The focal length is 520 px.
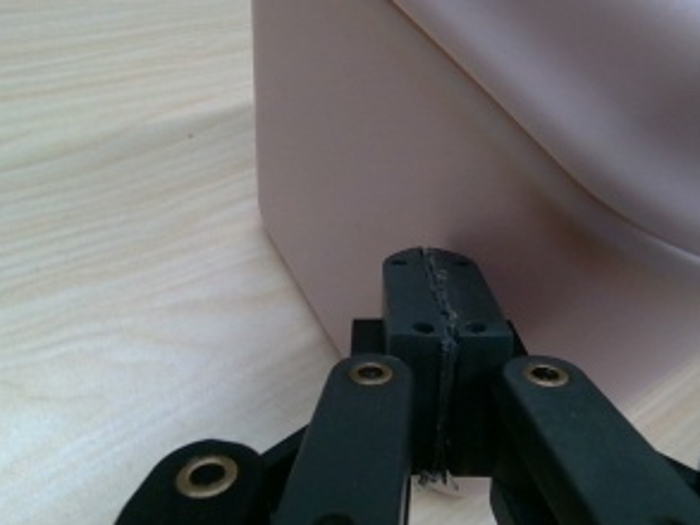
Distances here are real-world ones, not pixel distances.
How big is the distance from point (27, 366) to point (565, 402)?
6.74 inches

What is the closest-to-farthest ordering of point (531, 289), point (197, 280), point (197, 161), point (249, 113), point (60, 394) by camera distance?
point (531, 289) → point (60, 394) → point (197, 280) → point (197, 161) → point (249, 113)

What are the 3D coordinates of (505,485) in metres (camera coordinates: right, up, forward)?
(0.023, -0.033, 0.076)

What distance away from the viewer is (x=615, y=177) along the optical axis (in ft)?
0.216

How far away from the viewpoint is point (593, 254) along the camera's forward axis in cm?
7.4

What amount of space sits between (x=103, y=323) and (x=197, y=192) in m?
0.072

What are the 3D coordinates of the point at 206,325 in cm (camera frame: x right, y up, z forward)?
(-5.2, -2.3, 19.1)

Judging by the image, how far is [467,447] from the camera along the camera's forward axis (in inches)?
3.17

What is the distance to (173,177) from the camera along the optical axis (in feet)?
0.770

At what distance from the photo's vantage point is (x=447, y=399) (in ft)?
0.263

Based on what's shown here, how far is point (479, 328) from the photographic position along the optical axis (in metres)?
0.081

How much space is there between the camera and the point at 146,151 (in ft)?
0.798

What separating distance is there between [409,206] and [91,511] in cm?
12.5

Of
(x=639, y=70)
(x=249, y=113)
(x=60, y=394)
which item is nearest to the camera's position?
(x=639, y=70)

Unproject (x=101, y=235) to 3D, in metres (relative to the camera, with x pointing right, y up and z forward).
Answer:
(-0.098, 0.011, 0.210)

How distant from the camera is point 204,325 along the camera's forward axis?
19.0 centimetres

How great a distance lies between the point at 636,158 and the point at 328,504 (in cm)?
5.6

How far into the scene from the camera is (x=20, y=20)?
0.969 feet

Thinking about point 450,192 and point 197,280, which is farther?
point 197,280

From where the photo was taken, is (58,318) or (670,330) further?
(58,318)

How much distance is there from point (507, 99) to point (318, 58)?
0.063 meters

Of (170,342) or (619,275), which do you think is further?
(170,342)
